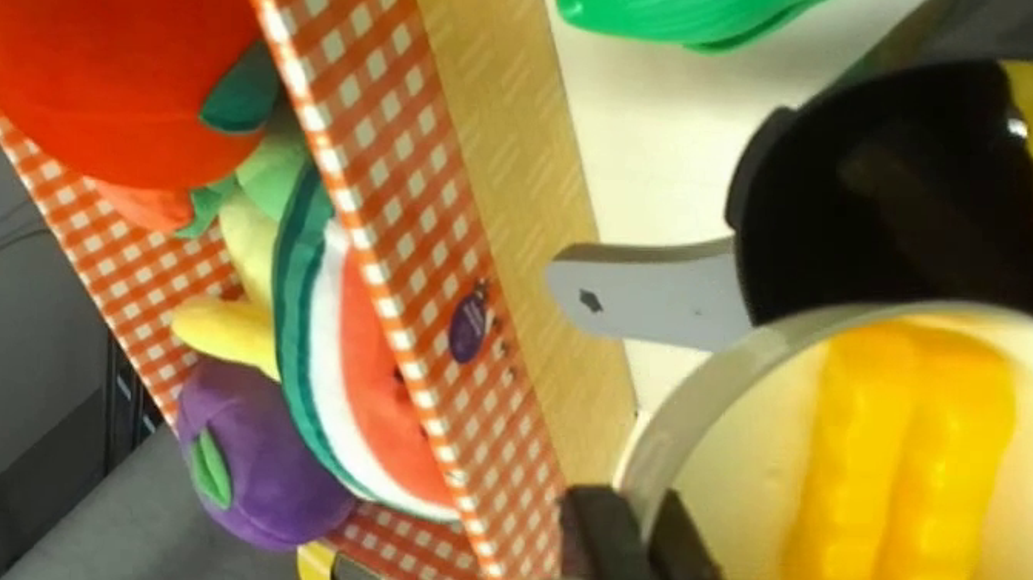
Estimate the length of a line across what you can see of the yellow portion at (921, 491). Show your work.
Real size: about 2.9 cm
Edges: (807, 467), (989, 506)
Apparent size = sqrt((989 - 807)^2 + (506 - 467)^2) = 186 px
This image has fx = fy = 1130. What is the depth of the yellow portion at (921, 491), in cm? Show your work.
Distance from the camera = focal length * real size / apparent size = 1130 * 2.9 / 186 = 17.6 cm
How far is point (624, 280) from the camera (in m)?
0.266
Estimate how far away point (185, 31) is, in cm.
27.7
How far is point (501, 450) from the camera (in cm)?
33.5
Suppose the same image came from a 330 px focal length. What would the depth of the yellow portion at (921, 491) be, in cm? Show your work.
Distance from the camera = focal length * real size / apparent size = 330 * 2.9 / 186 = 5.1 cm
